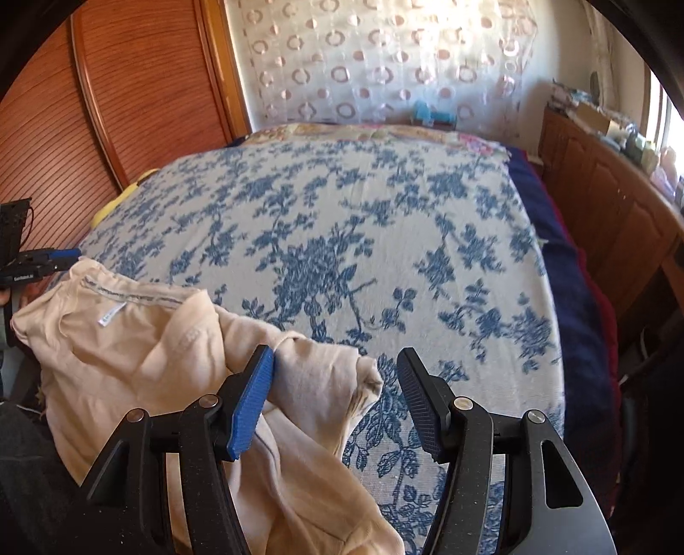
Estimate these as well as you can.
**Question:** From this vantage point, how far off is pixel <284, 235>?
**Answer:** Maybe 8.9 inches.

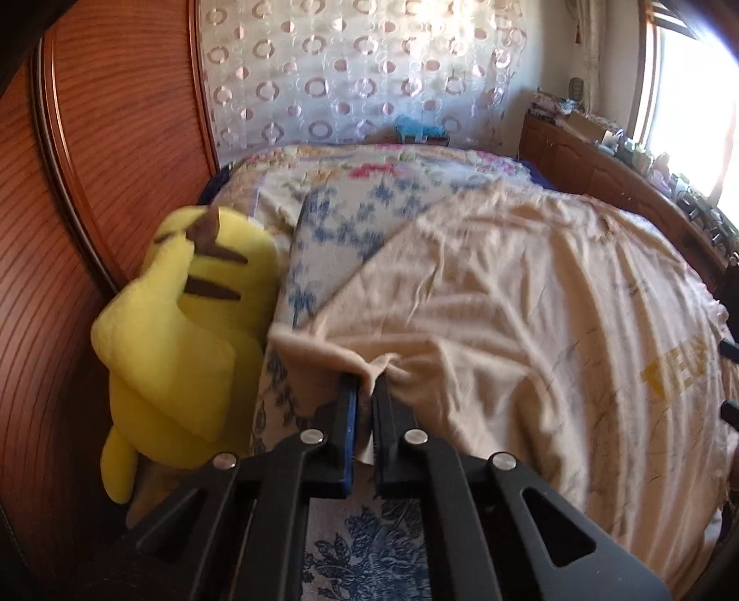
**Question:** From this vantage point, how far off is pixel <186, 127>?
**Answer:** Maybe 25.9 inches.

